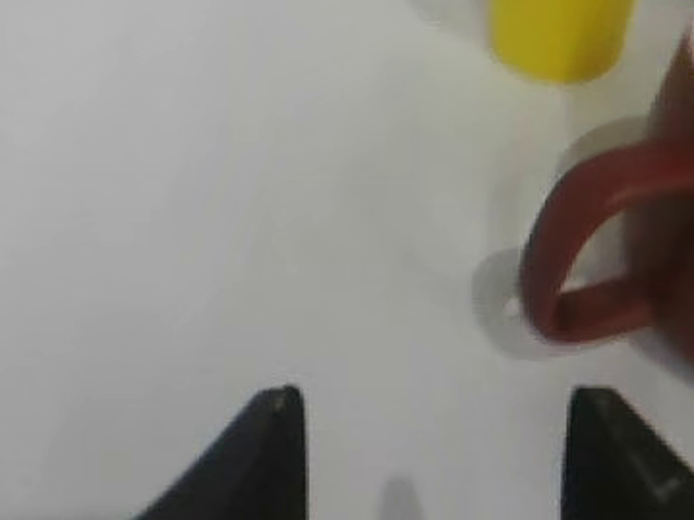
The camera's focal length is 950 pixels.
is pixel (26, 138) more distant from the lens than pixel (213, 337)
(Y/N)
Y
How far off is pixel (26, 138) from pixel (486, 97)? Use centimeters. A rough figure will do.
15 cm
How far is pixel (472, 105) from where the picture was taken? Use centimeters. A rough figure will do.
32 cm
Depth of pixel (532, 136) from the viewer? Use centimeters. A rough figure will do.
31 cm
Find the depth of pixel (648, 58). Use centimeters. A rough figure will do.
33 cm
